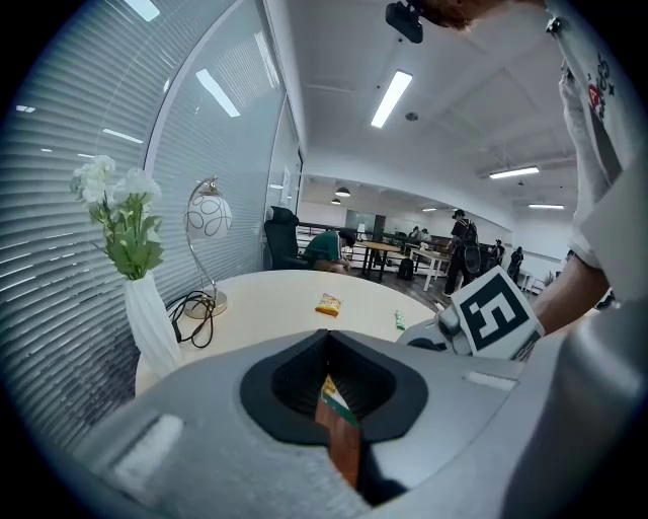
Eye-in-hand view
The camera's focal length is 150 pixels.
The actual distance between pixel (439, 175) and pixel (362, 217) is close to 2.3 metres.
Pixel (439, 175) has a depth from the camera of 3.0 metres.
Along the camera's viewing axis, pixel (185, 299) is 0.4 metres out.
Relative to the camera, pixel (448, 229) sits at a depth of 4.0 metres.
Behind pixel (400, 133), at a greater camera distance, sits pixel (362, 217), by 1.4 metres.
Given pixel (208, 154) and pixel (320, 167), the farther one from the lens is pixel (320, 167).
